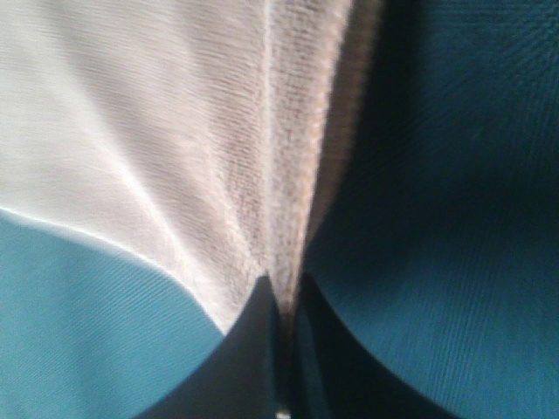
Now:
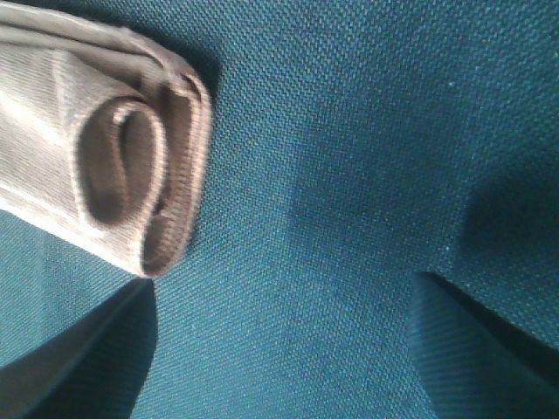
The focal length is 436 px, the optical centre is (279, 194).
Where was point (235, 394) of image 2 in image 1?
hidden
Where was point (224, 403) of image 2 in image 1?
hidden
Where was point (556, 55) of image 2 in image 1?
out of view
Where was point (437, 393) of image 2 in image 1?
on the gripper
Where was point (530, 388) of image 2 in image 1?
on the gripper
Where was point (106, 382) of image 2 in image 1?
on the gripper
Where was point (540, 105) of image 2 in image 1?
out of view
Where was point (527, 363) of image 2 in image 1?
on the gripper
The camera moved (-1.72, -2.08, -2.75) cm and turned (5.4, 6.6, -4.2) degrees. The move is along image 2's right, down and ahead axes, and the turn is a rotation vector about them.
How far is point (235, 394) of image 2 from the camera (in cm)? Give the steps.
Match in image 1: hidden, so can't triangulate
Depth by eye ≈ 19.6 cm
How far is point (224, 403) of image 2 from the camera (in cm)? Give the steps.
Match in image 1: hidden, so can't triangulate
Depth by eye ≈ 20.0 cm
